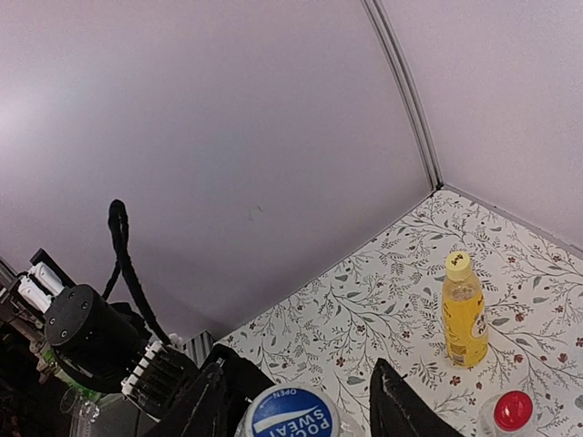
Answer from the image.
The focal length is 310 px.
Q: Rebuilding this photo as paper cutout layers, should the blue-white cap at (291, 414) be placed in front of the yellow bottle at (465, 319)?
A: Yes
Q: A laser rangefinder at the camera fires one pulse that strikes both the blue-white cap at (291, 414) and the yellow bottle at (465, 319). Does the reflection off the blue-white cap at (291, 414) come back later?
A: No
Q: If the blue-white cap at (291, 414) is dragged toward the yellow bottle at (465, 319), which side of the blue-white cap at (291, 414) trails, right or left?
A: Left
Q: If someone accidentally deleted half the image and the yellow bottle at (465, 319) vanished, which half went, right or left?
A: Right
